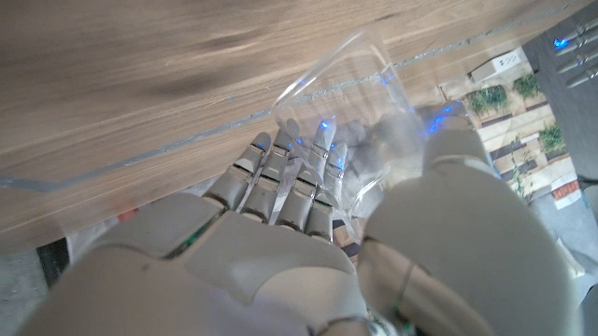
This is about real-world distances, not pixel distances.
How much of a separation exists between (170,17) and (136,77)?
5.3cm

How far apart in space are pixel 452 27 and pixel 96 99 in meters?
0.445

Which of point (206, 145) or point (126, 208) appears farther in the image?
point (126, 208)

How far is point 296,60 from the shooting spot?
0.706 feet

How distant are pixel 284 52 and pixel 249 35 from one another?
44 mm

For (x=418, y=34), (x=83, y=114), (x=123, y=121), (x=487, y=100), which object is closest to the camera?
(x=83, y=114)

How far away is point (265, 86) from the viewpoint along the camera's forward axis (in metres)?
0.234

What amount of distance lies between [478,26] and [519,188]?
0.697 metres

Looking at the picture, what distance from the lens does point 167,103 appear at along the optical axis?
18.7 cm

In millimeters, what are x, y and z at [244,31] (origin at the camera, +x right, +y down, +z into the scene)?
(-43, -98, 152)

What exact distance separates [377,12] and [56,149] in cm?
31.3

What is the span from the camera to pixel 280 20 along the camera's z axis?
15.8 centimetres

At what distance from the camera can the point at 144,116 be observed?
19.0 centimetres

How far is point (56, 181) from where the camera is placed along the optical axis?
0.223m

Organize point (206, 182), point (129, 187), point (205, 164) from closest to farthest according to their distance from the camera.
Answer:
1. point (129, 187)
2. point (205, 164)
3. point (206, 182)

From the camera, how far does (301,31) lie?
17.9 cm

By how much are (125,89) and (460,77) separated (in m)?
1.013

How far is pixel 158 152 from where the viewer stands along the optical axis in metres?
0.266

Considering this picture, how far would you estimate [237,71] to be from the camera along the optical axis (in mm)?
190

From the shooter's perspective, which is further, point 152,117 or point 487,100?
point 487,100

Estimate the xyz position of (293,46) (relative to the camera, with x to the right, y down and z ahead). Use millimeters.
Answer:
(-8, -110, 192)

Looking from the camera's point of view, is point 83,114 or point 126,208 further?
point 126,208

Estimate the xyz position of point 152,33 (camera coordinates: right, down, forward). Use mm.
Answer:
(-90, -79, 124)
